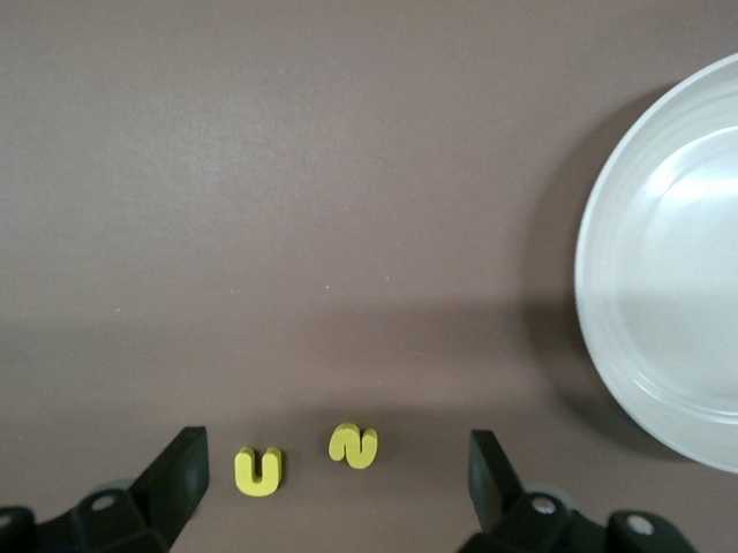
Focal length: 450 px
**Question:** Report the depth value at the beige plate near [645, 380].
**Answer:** About 22.0 centimeters.

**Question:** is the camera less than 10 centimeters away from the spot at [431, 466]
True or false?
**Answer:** false

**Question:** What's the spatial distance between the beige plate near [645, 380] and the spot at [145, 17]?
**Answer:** I get 31.1 centimeters.

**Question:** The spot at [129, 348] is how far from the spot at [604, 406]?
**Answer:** They're about 25.4 centimeters apart.

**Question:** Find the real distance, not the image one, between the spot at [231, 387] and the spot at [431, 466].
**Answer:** 11.5 centimeters

